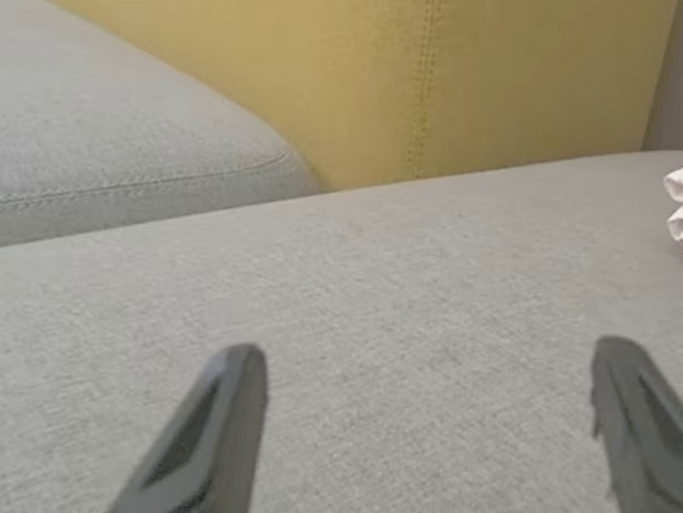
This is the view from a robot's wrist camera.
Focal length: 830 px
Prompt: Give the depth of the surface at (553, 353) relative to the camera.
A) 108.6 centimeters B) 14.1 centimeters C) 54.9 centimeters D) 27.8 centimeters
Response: D

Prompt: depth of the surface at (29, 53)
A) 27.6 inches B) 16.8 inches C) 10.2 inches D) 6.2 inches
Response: A

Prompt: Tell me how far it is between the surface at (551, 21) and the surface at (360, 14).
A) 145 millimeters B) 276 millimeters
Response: A

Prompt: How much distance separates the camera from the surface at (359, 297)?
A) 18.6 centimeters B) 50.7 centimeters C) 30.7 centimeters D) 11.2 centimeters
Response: C

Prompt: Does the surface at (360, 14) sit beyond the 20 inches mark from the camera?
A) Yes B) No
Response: A

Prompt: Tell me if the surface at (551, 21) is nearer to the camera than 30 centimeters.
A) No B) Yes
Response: A

